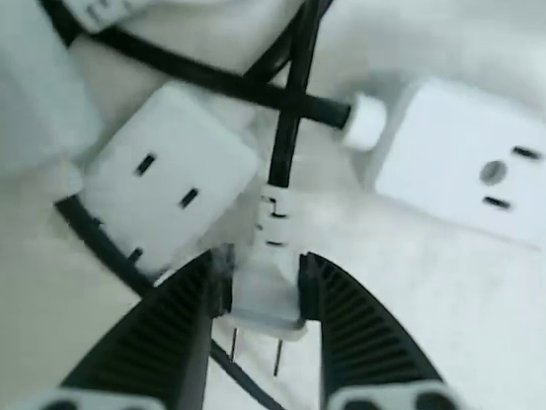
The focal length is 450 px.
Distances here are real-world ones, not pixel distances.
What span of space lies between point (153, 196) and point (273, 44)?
4.9cm

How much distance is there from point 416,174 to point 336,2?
47 millimetres

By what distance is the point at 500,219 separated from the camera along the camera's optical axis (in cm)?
12.3

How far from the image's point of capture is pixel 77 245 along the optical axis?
0.137 meters

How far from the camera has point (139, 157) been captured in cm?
11.4

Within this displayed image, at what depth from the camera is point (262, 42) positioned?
11.1 centimetres

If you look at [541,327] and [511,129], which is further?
[541,327]

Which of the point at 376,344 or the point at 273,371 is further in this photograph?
the point at 273,371

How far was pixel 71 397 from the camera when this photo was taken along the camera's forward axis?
7.4 cm

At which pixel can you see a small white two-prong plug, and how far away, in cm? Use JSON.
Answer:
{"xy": [265, 302], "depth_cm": 12.1}

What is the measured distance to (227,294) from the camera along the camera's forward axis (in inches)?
4.72

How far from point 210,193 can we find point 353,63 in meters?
0.048

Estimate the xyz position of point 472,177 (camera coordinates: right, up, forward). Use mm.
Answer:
(52, 7, 117)

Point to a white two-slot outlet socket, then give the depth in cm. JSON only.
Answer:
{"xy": [170, 174], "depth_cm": 11.5}

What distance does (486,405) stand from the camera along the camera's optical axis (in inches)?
6.39

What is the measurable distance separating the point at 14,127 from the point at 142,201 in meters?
0.035

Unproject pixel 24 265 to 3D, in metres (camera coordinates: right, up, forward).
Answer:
(-0.078, -0.019, 0.140)

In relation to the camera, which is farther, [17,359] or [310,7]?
[17,359]

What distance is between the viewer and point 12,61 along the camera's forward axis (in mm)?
87
